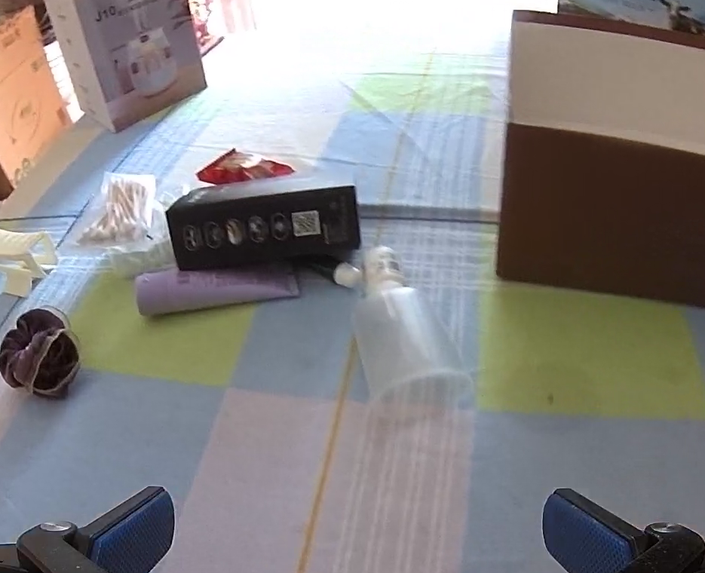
The camera depth at the spot at pixel (39, 329) is 339mm.
Going straight from the spot at pixel (360, 56) to the spot at pixel (133, 265) covers 434mm.
The camera is separated from the spot at pixel (360, 56) by 697mm.
